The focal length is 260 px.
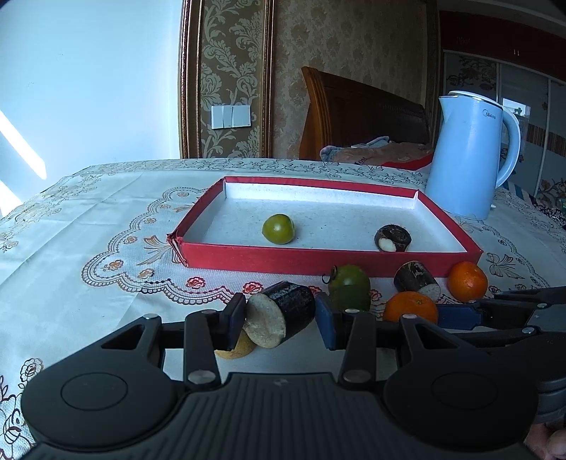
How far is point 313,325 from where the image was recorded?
0.628 feet

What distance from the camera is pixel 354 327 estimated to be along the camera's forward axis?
0.291 feet

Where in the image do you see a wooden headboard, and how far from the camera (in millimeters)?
(361,113), 1404 millimeters

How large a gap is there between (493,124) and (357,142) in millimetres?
1144

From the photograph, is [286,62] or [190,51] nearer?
[190,51]

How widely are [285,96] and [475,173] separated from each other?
3.245ft

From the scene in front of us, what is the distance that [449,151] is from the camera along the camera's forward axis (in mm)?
399

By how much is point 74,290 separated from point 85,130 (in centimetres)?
75.9

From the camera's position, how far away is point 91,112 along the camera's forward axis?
0.64 meters

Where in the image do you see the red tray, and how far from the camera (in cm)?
(318, 260), 22.9 cm

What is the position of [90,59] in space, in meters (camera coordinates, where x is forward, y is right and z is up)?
(0.549, -0.626, 0.579)

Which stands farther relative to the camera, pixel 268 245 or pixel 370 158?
pixel 370 158

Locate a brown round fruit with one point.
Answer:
[237,351]

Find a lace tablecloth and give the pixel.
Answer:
[88, 230]

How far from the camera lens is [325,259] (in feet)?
0.75

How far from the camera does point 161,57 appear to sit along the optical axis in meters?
0.69

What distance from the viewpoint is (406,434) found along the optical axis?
0.125 feet

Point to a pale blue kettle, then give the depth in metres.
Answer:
[472, 156], 0.367 metres

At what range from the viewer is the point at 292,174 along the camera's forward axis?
20.94 inches

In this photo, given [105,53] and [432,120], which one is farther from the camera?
[432,120]

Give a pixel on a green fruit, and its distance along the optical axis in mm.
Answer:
[278,228], 275 mm

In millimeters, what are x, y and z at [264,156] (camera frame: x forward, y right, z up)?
(1115, -73, 342)

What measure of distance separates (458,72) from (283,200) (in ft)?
12.38
